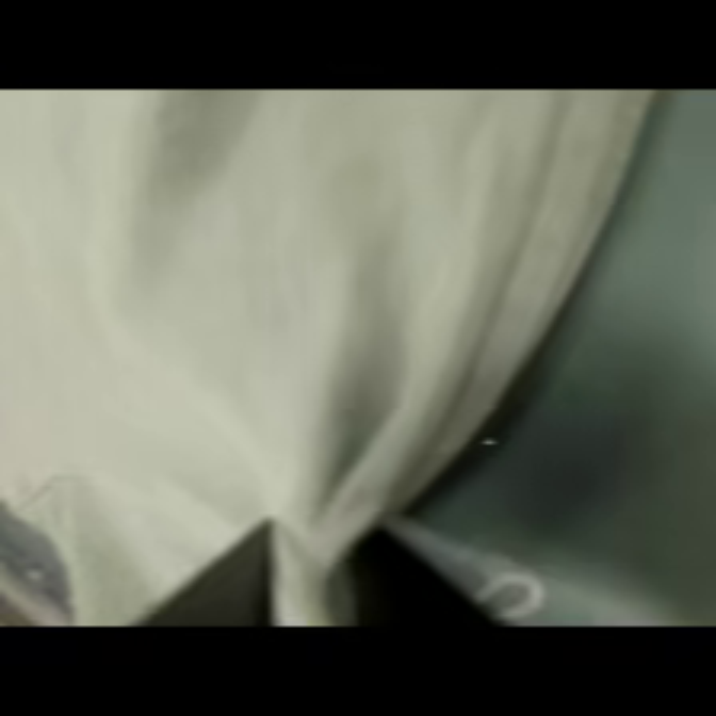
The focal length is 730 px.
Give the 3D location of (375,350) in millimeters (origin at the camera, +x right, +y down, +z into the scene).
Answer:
(13, -10, 143)

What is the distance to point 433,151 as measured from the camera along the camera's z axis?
0.116 m

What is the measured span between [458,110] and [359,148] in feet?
0.065

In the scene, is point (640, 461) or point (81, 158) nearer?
point (640, 461)

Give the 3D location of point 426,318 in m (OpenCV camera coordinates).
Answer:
(0.021, -0.015, 0.132)

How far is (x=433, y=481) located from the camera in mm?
148

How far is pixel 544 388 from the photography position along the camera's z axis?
0.119 meters

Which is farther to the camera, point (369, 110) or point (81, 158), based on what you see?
point (81, 158)

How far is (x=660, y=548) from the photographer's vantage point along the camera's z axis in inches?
4.74

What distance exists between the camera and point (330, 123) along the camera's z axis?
0.124 m

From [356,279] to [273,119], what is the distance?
0.032 m

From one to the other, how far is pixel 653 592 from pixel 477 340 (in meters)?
0.053

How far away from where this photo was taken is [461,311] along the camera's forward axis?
12.5 centimetres

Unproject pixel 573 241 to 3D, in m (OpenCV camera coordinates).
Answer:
(0.037, -0.022, 0.104)

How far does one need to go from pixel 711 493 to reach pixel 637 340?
0.087 feet

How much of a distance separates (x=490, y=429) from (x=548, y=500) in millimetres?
16

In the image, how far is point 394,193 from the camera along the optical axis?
12.5 centimetres

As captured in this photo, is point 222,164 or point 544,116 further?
point 222,164

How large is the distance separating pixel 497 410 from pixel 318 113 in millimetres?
60

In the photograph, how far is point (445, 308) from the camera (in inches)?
5.02

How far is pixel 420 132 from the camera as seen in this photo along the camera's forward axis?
115 millimetres
